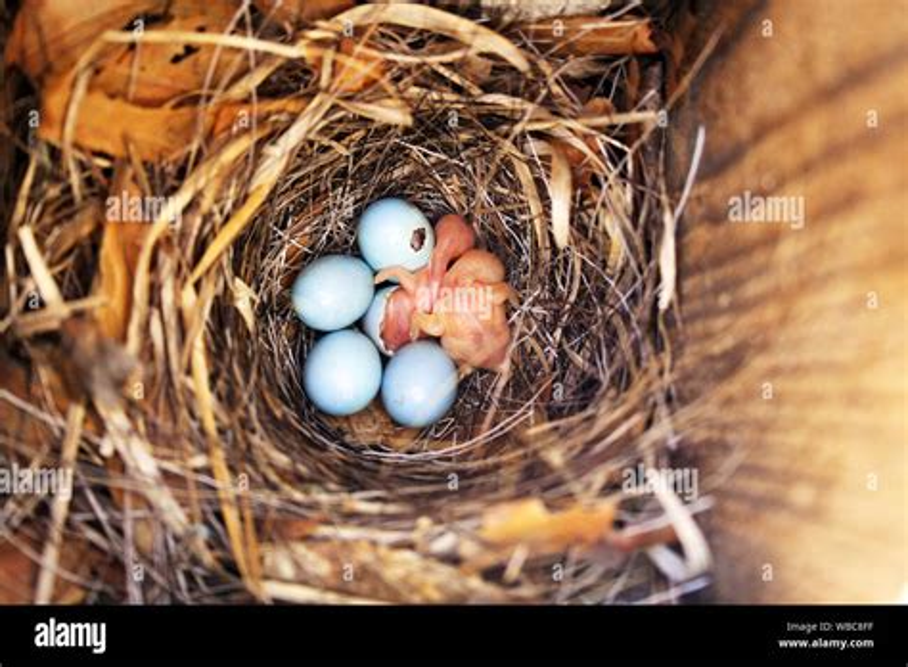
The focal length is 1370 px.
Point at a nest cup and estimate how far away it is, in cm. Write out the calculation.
Location: (502, 230)
Edges: (249, 234), (640, 365)
Span in pixels = sqrt((640 - 249)^2 + (365 - 234)^2) = 412 px
Real span ≈ 9.5 cm
Depth = focal length * real span / span in pixels = 1370 * 9.5 / 412 = 31.6 cm
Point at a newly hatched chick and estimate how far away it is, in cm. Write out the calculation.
Location: (453, 301)
Edges: (435, 227), (479, 367)
Span in pixels = sqrt((479 - 435)^2 + (367 - 227)^2) = 147 px
Real span ≈ 3.4 cm
Depth = focal length * real span / span in pixels = 1370 * 3.4 / 147 = 31.7 cm
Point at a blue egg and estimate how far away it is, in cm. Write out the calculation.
Location: (341, 372)
Edges: (328, 413), (357, 332)
Span in pixels = sqrt((357 - 328)^2 + (413 - 332)^2) = 86 px
Real span ≈ 1.9 cm
Depth = focal length * real span / span in pixels = 1370 * 1.9 / 86 = 30.3 cm
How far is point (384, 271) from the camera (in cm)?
31.8
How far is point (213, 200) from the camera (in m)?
0.279
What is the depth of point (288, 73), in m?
0.287
